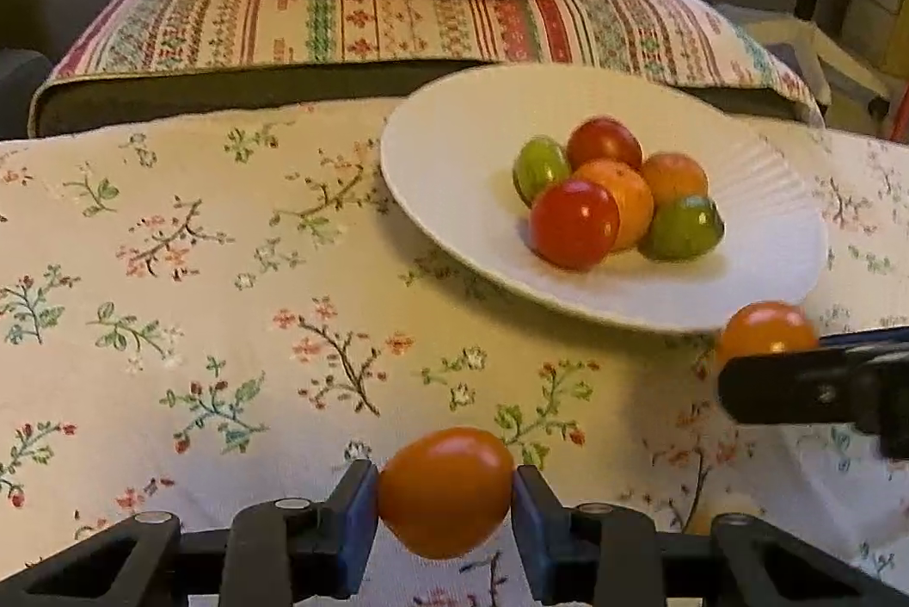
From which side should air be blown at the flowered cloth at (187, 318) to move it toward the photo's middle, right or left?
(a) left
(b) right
a
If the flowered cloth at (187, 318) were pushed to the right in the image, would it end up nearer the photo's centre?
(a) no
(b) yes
b
